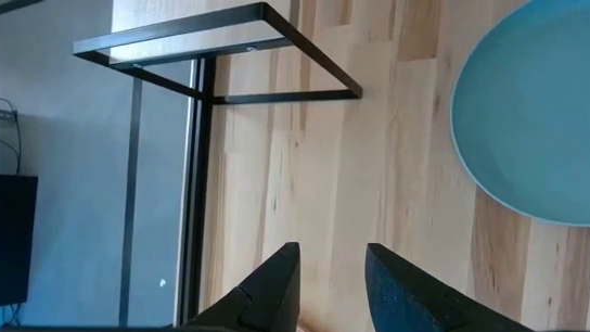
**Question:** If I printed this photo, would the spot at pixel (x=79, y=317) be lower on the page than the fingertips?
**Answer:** yes

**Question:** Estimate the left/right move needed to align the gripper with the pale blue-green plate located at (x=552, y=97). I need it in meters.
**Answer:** 0.193 m to the right

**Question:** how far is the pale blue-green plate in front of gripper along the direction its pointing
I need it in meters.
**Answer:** 0.202 m

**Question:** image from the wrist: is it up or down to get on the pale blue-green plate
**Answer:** up

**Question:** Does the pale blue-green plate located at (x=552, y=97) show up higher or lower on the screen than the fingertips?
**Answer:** higher

